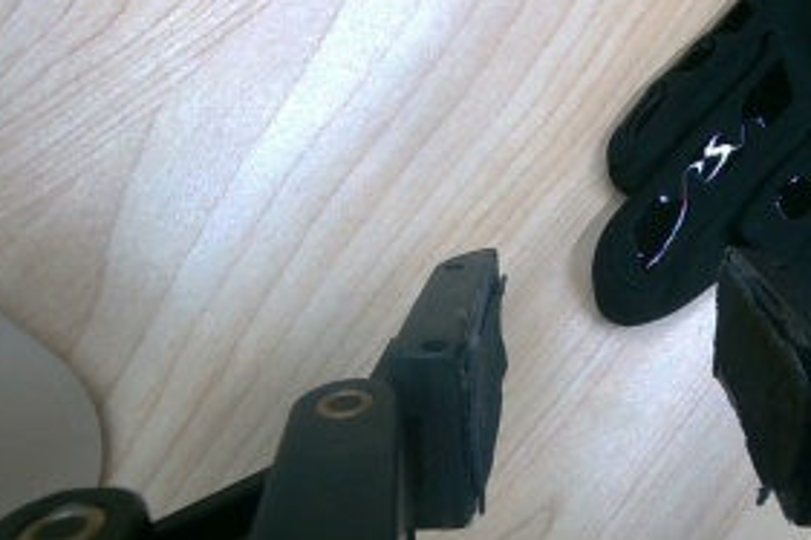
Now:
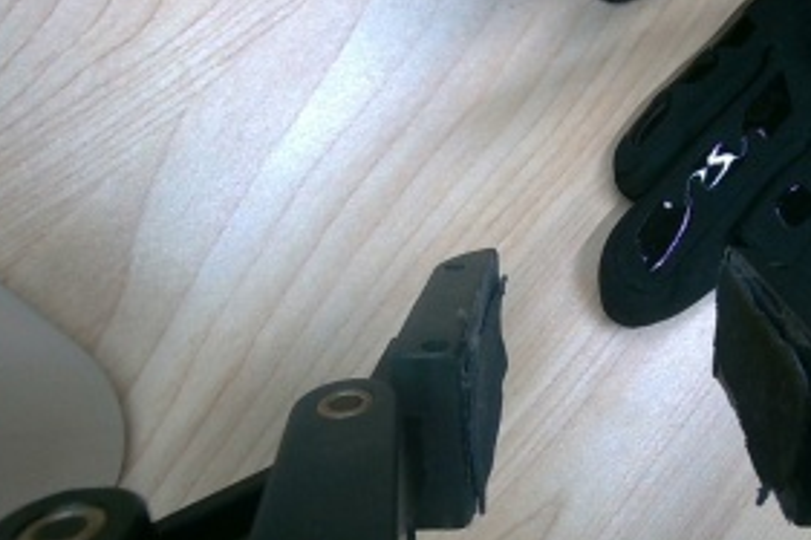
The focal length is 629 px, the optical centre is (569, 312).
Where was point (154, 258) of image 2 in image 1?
[131, 260]
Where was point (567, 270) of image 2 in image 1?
[559, 267]
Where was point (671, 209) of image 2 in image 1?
[667, 203]
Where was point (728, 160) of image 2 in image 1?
[726, 151]
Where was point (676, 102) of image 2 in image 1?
[672, 91]
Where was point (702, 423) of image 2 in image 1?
[701, 423]
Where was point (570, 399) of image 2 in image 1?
[564, 401]
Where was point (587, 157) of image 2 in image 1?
[580, 149]
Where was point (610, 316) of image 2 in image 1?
[604, 315]
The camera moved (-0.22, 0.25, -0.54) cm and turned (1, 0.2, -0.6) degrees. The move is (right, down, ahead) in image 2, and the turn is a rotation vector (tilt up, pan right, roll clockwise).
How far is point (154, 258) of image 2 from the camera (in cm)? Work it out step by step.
Match in image 1: (131, 260)
Lens distortion: small
Without the rotation = (131, 260) rotated by (-1, -0.2, 0.6) degrees = (129, 266)
Parallax in x = 129 − 154 = -25 px
Pixels from centre = 129 − 569 = -440 px
Depth = (focal length × move right − pixels from centre × move ahead) ÷ parallax = (629 × (-0.22) − (-440) × (-0.54)) ÷ (-25) = (-138.38 − 237.6) ÷ (-25) = -375.98 ÷ (-25) = 15.0 cm
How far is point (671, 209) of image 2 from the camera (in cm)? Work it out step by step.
Match in image 1: (667, 203)
Lens distortion: small
Without the rotation = (667, 203) rotated by (-1, -0.2, 0.6) degrees = (666, 215)
Parallax in y = 215 − 209 = 6 px, too small to triangulate
Depth by eye ≈ 16.2 cm
